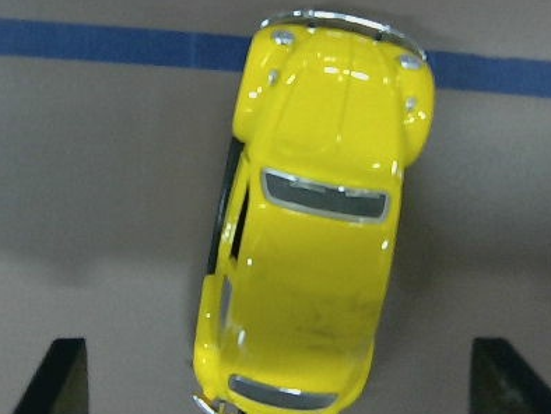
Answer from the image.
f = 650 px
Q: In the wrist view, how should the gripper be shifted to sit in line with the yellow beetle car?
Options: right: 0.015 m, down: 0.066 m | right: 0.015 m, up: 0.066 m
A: right: 0.015 m, up: 0.066 m
